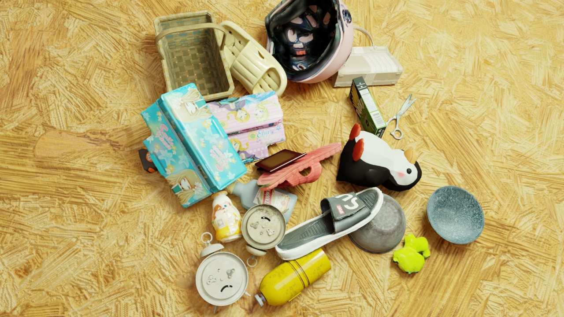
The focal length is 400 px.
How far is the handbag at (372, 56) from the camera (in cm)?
110.5
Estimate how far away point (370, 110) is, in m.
0.994
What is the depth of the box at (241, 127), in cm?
93.3
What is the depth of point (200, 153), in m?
0.805
